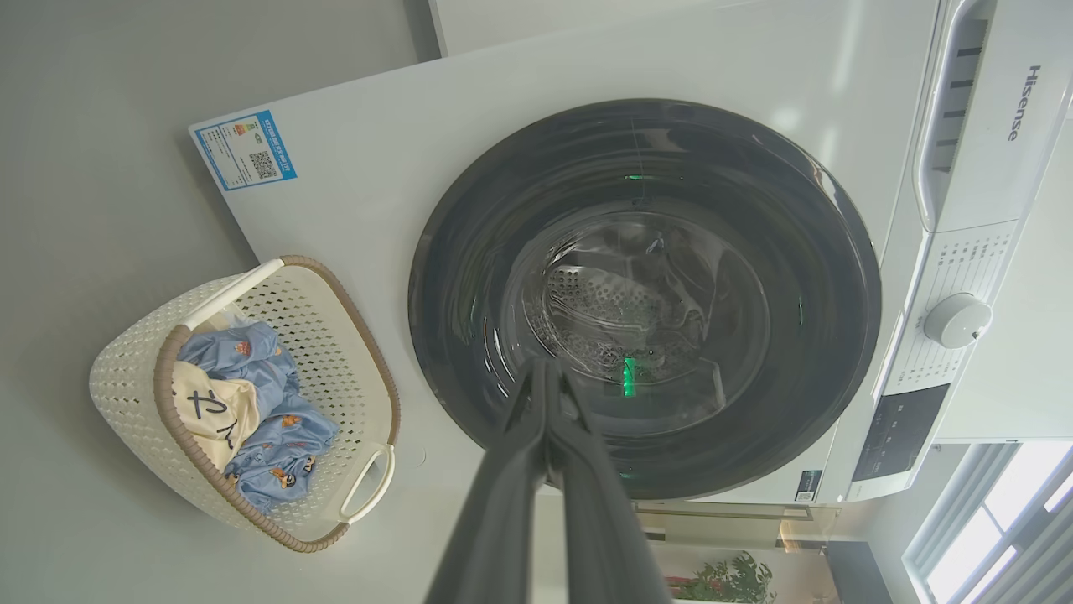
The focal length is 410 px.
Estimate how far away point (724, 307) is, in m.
0.47
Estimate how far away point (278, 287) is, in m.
0.48
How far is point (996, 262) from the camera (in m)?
0.39
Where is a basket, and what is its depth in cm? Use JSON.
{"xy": [288, 294], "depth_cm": 48.8}
